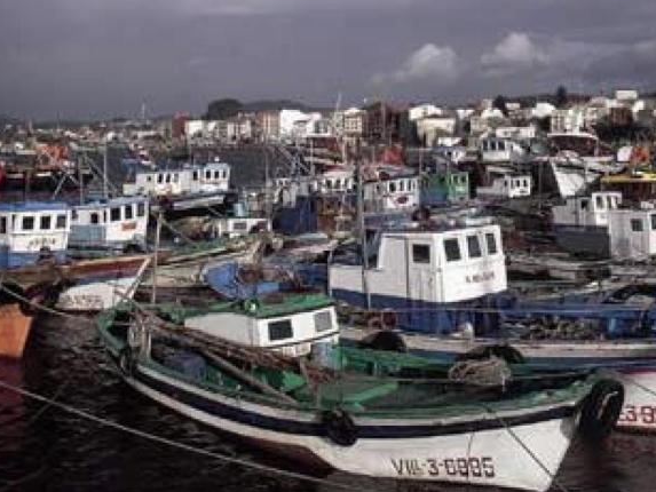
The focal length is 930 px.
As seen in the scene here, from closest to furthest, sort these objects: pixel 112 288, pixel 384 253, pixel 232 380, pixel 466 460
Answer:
pixel 466 460
pixel 232 380
pixel 384 253
pixel 112 288

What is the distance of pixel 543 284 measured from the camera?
2873cm

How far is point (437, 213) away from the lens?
44812 mm

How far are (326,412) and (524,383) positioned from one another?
392 cm

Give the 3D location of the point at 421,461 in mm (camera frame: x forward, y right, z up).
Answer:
(17733, 1775, -4089)

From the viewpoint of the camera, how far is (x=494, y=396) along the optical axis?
1826cm

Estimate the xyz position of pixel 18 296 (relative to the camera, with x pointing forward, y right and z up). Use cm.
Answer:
(2623, -883, -146)

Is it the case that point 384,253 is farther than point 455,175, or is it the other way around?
point 455,175

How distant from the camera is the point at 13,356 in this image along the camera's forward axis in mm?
27224

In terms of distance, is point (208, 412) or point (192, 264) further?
point (192, 264)

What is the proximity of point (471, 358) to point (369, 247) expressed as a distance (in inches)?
286

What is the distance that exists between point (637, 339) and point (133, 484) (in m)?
11.6

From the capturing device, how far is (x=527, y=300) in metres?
26.0

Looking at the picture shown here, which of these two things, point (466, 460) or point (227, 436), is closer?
point (466, 460)

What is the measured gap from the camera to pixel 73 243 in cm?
3839

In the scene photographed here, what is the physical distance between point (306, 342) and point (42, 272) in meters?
12.4

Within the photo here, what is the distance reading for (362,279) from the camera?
25546 mm

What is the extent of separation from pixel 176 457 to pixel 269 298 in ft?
13.9

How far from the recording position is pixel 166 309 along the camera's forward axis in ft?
79.4

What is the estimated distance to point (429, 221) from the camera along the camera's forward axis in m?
25.7

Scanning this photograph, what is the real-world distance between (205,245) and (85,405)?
45.1ft

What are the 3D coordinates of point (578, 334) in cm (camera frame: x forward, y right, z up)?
(2302, 616, -218)

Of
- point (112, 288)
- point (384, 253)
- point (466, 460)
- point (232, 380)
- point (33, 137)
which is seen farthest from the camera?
point (33, 137)
